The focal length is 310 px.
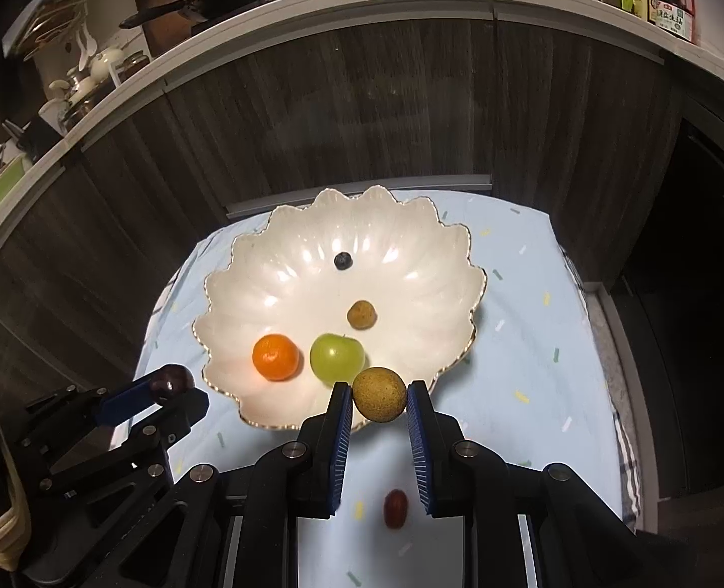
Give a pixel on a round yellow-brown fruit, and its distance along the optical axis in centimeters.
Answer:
(378, 392), 11.0 centimeters

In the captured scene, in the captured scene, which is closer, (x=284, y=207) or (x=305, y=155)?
(x=284, y=207)

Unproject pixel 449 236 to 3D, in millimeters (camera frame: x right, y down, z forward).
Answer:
(89, -59, 305)

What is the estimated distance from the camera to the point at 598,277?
707 millimetres

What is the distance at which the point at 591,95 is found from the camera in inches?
13.87

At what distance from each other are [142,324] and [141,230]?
28.7cm

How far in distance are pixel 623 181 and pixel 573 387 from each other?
1.817 ft

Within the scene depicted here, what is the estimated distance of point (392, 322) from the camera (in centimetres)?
31.6

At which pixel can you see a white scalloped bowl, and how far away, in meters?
[424, 275], 0.333 meters

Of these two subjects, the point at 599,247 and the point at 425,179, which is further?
the point at 599,247

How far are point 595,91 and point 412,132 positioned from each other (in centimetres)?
36.1

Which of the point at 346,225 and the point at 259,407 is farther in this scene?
the point at 346,225

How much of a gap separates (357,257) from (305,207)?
0.304 ft

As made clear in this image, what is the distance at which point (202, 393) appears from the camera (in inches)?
6.06

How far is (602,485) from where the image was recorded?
164 millimetres

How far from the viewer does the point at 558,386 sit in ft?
0.766

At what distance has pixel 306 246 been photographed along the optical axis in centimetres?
38.1

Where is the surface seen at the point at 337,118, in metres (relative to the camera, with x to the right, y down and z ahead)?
(-0.047, -0.310, 0.485)

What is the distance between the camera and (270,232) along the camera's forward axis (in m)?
0.369
